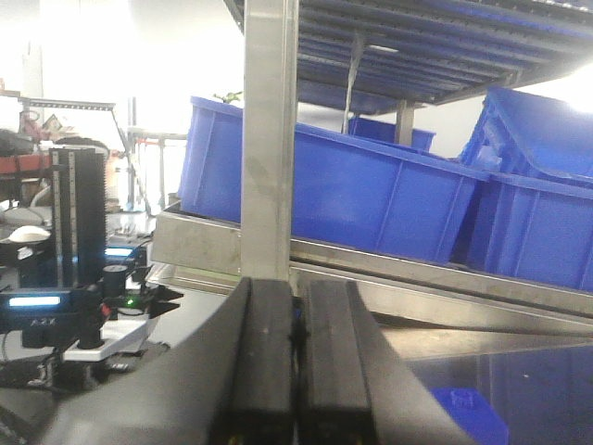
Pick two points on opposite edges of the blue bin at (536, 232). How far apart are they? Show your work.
Real span ≈ 14.4 cm
Endpoints: (528, 279), (547, 181)
Span in pixels = sqrt((547 - 528)^2 + (279 - 181)^2) = 100 px
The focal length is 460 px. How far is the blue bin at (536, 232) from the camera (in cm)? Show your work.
Distance = focal length * real span / span in pixels = 460 * 14.4 / 100 = 66.2 cm
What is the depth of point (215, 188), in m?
0.66
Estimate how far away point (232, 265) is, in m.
0.62
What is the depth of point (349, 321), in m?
0.10
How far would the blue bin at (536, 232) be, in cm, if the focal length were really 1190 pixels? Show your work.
Distance = focal length * real span / span in pixels = 1190 * 14.4 / 100 = 171.4 cm
